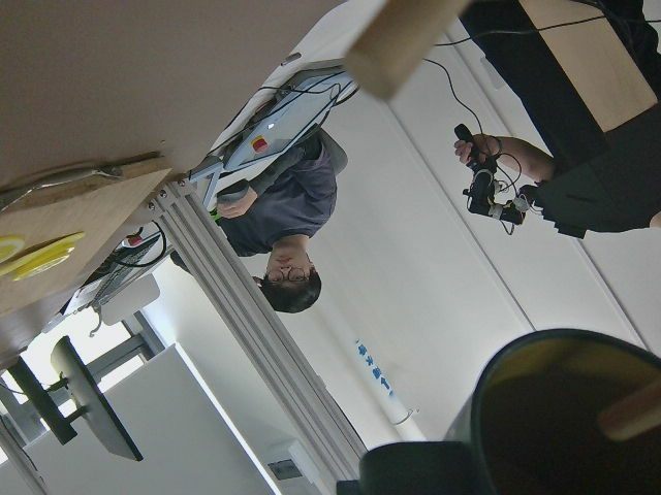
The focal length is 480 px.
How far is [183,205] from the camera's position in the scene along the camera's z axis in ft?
1.897

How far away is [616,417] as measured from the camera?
0.523ft

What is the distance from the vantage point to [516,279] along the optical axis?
2438 millimetres

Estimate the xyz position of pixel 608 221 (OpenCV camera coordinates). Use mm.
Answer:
(547, -58, 944)

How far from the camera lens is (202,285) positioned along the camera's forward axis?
60.1cm

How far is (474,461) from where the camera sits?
122 millimetres

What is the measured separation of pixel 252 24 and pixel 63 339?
3.022ft

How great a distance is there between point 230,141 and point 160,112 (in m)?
0.579

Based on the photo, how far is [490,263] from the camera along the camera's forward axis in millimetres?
2476

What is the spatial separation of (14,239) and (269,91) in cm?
53.6

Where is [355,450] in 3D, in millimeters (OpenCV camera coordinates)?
(30, 243, 584)

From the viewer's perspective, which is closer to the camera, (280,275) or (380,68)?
(380,68)

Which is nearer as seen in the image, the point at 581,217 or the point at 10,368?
the point at 581,217

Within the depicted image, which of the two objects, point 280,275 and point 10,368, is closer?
point 10,368

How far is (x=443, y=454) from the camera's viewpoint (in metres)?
0.125

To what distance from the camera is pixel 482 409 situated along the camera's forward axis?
16.6 cm

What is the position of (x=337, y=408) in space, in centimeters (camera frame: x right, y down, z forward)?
(0.8, 19.6, 59.2)

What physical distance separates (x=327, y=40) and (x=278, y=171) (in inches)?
27.33

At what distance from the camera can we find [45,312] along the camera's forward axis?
2.780 feet

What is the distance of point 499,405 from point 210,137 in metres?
0.451

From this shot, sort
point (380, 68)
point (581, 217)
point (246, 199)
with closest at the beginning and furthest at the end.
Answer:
1. point (380, 68)
2. point (581, 217)
3. point (246, 199)

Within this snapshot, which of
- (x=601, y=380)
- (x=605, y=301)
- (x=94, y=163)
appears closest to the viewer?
(x=601, y=380)

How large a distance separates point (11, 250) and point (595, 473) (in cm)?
45.5
